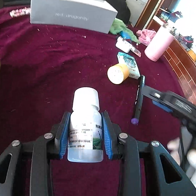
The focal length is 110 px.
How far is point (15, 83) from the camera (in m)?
0.171
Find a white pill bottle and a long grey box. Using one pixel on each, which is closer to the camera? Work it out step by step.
White pill bottle: pixel (86, 98), depth ~ 11.3 cm
Long grey box: pixel (71, 12), depth ~ 28.6 cm
Depths: 11.3 < 28.6
Closer: white pill bottle
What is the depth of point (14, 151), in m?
0.054
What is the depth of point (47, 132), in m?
0.144
